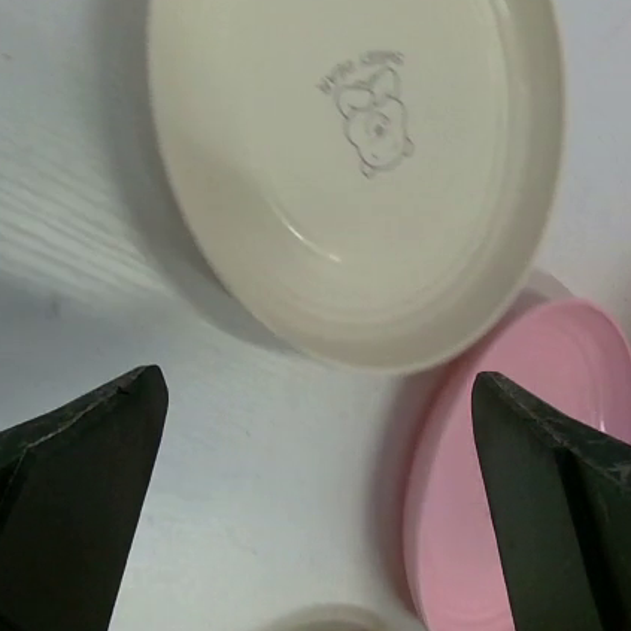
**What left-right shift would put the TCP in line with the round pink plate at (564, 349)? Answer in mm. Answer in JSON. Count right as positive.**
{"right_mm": 135}

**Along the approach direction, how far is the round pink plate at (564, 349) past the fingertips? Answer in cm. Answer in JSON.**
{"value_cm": 12}

